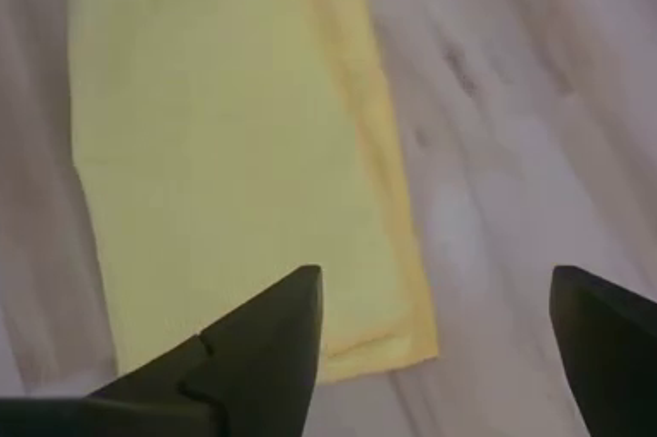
end effector lateral offset to the yellow towel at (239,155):
8.1 centimetres left
tool tip to the yellow towel along axis:
16.3 centimetres
